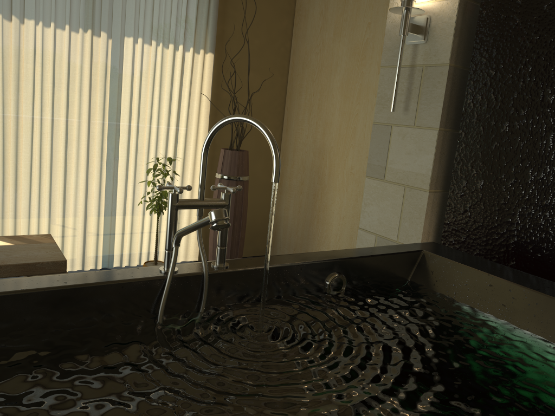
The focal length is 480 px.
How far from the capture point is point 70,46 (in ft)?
9.95

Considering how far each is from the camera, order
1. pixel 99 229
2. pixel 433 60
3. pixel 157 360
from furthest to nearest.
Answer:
1. pixel 99 229
2. pixel 433 60
3. pixel 157 360

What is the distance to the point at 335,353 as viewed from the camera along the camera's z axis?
4.03 feet

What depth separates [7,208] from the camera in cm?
302

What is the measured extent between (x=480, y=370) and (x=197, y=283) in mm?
786

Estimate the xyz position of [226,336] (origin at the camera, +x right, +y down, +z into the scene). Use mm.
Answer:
(-133, 357, 1263)

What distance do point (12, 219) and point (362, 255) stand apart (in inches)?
94.4

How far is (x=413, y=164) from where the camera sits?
249 centimetres

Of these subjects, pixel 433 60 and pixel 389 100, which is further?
pixel 389 100

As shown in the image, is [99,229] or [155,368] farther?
[99,229]

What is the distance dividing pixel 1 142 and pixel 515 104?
285cm

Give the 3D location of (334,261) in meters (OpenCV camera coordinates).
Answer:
(0.20, 0.21, 1.66)

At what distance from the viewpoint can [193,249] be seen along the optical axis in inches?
150

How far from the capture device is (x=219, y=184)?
57.0 inches

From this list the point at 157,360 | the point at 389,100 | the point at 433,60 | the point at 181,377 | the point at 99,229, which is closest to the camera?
the point at 181,377

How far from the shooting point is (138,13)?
3209 millimetres

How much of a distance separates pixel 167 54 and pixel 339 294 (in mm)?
2399

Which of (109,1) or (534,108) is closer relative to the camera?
(534,108)

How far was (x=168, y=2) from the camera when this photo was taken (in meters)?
3.31

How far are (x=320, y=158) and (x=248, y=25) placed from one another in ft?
3.84

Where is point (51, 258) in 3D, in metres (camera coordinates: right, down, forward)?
(-1.13, 0.29, 2.40)

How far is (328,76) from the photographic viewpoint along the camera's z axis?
356 cm

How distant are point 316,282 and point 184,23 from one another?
2.48 metres
